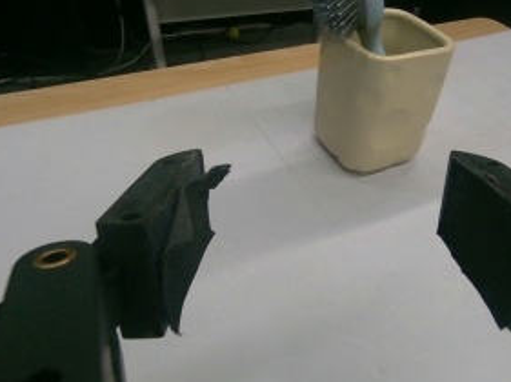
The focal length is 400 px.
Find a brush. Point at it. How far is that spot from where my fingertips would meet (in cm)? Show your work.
Where the fingertips would meet: at (323, 186), depth: about 10.8 cm
Brush: at (346, 6), depth: about 25.8 cm
Forward = object depth - fingertip depth = 25.8 - 10.8 = 15.0 cm
Right of the fingertips: about 2.2 cm
Down from the fingertips: about -12.5 cm
Total distance = sqrt(forward^2 + right^2 + down^2) = sqrt(15.0^2 + 2.2^2 + (-12.5)^2) = 19.6 cm
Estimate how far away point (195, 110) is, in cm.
39.4
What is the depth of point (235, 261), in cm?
27.0
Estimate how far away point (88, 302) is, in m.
0.06
